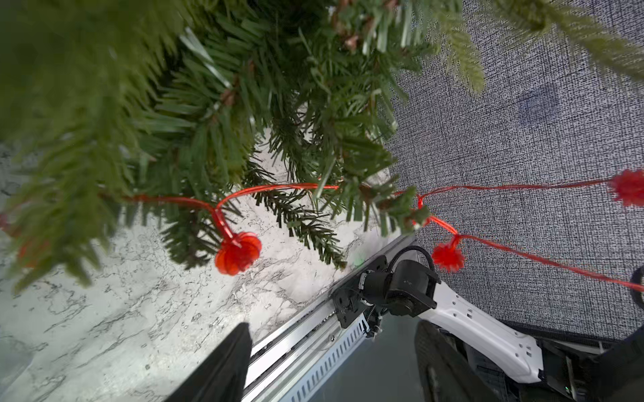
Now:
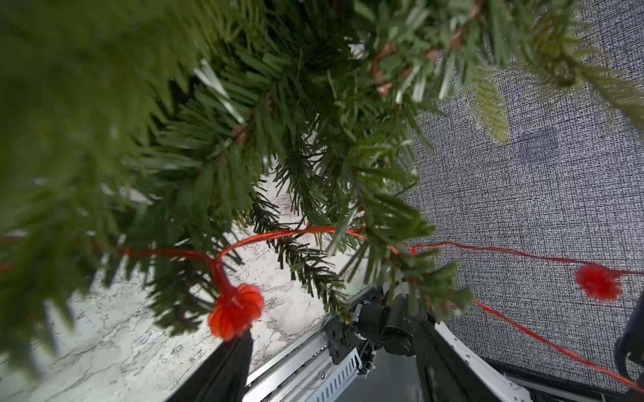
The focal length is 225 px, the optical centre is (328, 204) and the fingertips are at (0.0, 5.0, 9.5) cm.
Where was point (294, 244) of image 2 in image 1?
[291, 205]
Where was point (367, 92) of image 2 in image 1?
[337, 46]
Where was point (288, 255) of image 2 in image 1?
[286, 216]
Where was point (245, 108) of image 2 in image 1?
[230, 73]
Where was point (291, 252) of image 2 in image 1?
[288, 213]
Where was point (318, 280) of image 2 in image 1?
[313, 235]
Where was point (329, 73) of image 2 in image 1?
[300, 31]
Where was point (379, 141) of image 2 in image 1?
[352, 92]
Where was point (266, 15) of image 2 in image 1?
out of view
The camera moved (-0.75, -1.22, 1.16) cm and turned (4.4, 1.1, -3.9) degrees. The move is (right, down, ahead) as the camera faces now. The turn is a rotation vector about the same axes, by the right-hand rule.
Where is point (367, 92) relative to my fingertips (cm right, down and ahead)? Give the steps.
In image 1: (337, 46)
Lens distortion: small
With the camera's turn undone = (337, 46) rotated by (-4.4, -1.1, 3.9) degrees = (342, 71)
Disparity in x = 342 − 367 = -25 px
Pixels from centre = 342 − 328 = 14 px
Depth = (focal length × move right − pixels from centre × move ahead) / disparity = (225 × (-0.75) − 14 × 1.16) / (-25) = (-168.75 − 16.24) / (-25) = -184.99 / (-25) = 7.4 cm
Right of the camera ≈ 1.3 cm
Down from the camera ≈ -3.5 cm
Offset = (right, down, depth) − fingertips = (1.3, -3.5, 7.4) − (0.0, 5.0, 9.5) = (1.3, -8.5, -2.1) cm
Between the fingers? no
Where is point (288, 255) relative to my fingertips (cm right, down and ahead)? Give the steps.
In image 1: (286, 216)
Lens distortion: small, but non-square pixels can throw off triangulation
Depth by eye ≈ 13.8 cm
Right of the camera ≈ -2.5 cm
Down from the camera ≈ 2.9 cm
Offset = (right, down, depth) − fingertips = (-2.5, 2.9, 13.8) − (0.0, 5.0, 9.5) = (-2.5, -2.1, 4.3) cm
Between the fingers? no
